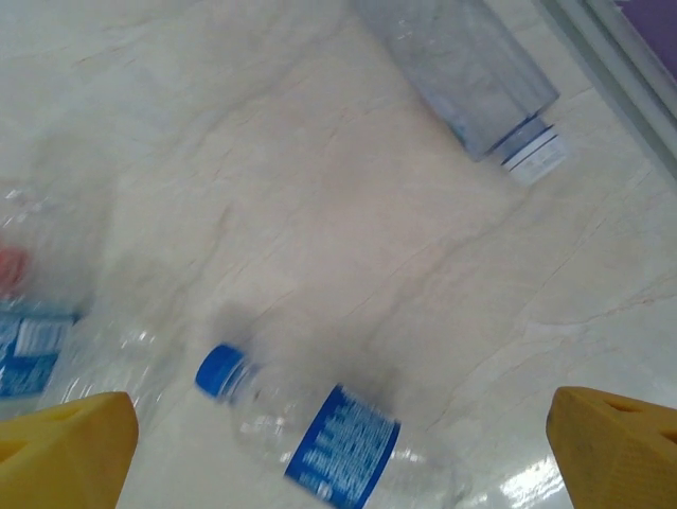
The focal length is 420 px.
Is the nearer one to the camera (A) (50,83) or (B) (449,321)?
(B) (449,321)

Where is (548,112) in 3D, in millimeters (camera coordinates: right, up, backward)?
(133, 89, -263)

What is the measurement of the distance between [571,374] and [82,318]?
0.317m

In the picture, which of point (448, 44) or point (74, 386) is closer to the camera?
point (448, 44)

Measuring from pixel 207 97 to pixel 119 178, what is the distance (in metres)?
0.083

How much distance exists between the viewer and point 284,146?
0.275 m

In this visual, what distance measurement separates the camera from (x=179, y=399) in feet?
0.880

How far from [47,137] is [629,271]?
0.396 meters

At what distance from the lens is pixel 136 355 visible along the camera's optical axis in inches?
10.75

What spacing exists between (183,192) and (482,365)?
223mm

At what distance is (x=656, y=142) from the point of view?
25.6 cm

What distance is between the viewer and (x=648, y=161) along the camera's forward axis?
0.255 meters

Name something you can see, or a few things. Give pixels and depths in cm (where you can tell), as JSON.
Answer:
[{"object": "blue-capped bottle", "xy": [330, 439], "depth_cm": 20.5}, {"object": "bare clear bottle", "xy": [456, 64]}]

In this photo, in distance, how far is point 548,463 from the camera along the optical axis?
0.808 ft

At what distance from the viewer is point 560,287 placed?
25.4 centimetres

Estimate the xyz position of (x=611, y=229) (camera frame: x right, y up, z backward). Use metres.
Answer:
(0.167, 0.015, -0.254)

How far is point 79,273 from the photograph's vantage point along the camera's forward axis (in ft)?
0.922
